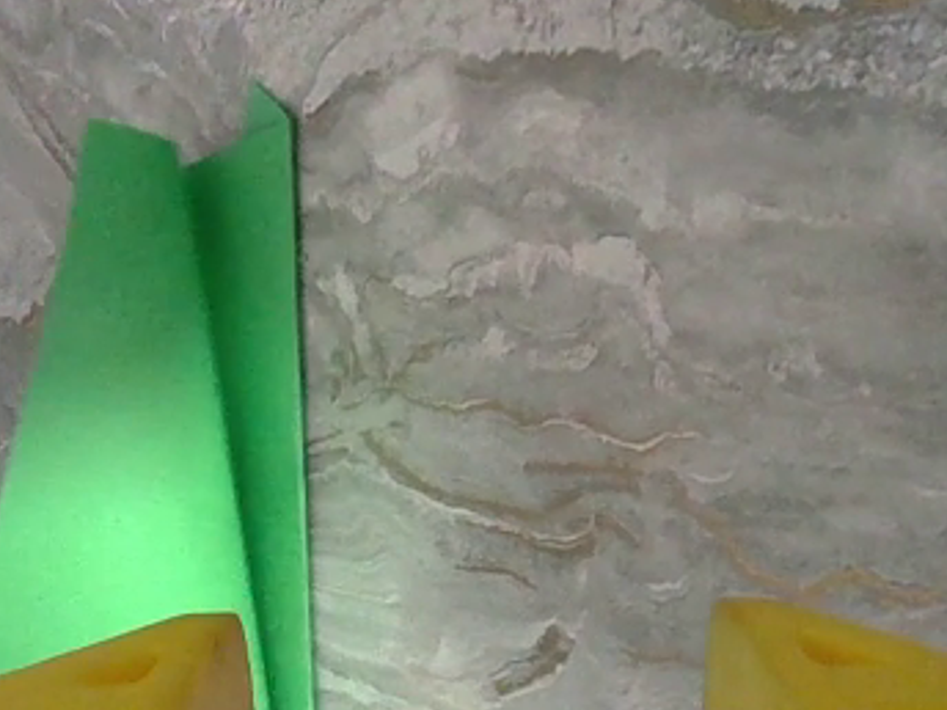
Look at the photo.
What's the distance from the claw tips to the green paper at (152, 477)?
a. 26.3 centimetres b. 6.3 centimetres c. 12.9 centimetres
c.
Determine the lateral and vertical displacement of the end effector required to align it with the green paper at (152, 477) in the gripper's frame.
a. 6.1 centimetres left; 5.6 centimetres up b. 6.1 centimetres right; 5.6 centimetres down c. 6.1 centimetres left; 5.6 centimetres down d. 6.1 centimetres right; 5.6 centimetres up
c.
